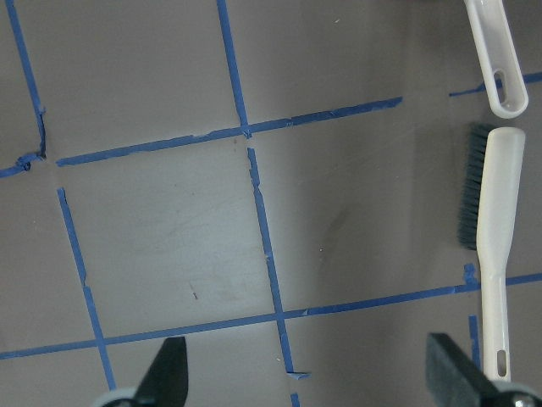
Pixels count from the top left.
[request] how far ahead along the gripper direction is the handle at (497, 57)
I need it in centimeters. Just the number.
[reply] 22.6
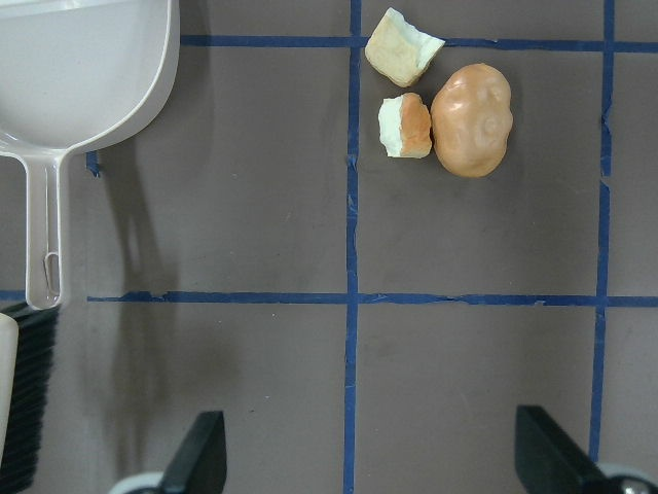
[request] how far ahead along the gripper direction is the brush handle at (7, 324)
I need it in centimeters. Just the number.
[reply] 17.3
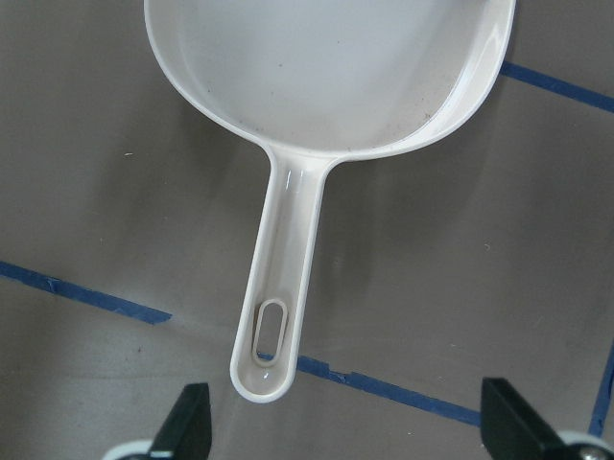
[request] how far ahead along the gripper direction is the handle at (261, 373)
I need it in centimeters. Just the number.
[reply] 5.8
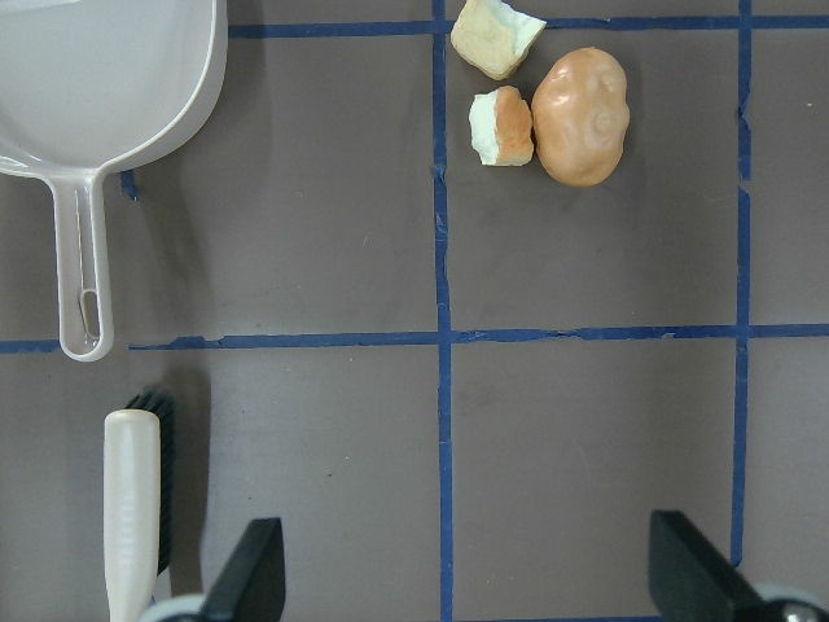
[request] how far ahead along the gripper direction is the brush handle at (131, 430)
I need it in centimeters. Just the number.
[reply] 26.1
